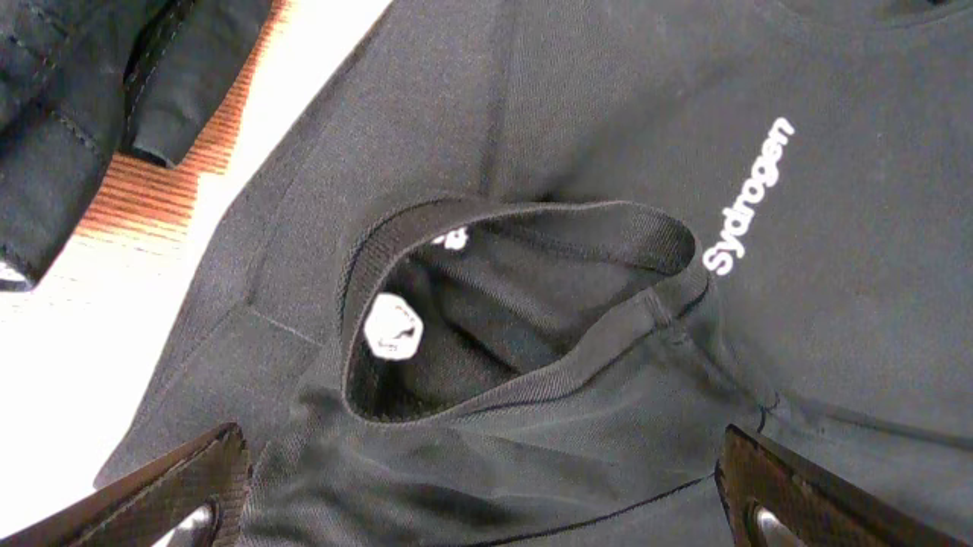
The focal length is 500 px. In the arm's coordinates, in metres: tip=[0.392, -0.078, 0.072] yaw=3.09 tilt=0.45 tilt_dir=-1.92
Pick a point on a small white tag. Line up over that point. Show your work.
Small white tag: pixel (393, 324)
Going straight down, the gripper lands at: (461, 384)
Error right in the image ≈ -0.019 m
Error up in the image ≈ 0.019 m
Image right, in the arm's axes = (cos(yaw), sin(yaw)) = (cos(3.09), sin(3.09)) = (-0.999, 0.052)
Image up, in the arm's axes = (-sin(yaw), cos(yaw)) = (-0.052, -0.999)
Move = error right × image right + error up × image up = -0.019 × (-0.999, 0.052) + 0.019 × (-0.052, -0.999) = (0.018, -0.020) m
Target = tip + move = (0.392, -0.078) + (0.018, -0.020) = (0.410, -0.098) m
Distance to move = √(0.018² + (-0.020)²) = 0.027 m
Lined up before the move (within 0.02 m)? 0.027 ≥ 0.02, so no
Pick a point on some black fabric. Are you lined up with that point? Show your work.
Black fabric: pixel (113, 84)
Going straight down, the gripper lands at: (461, 384)
Error right in the image ≈ -0.092 m
Error up in the image ≈ 0.082 m
Image right, in the arm's axes = (cos(yaw), sin(yaw)) = (cos(3.09), sin(3.09)) = (-0.999, 0.052)
Image up, in the arm's axes = (-sin(yaw), cos(yaw)) = (-0.052, -0.999)
Move = error right × image right + error up × image up = -0.092 × (-0.999, 0.052) + 0.082 × (-0.052, -0.999) = (0.088, -0.087) m
Target = tip + move = (0.392, -0.078) + (0.088, -0.087) = (0.480, -0.165) m
Distance to move = √(0.088² + (-0.087)²) = 0.124 m
Lined up (within 0.02 m)? 0.124 ≥ 0.02, so no
